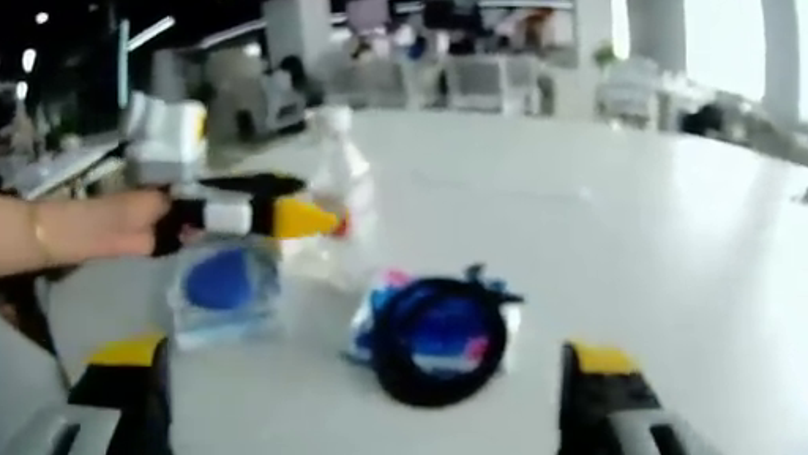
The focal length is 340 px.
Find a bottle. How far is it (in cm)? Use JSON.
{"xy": [340, 185], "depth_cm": 28.6}
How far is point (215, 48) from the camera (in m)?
4.97
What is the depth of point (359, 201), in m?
0.29
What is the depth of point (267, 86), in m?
3.10
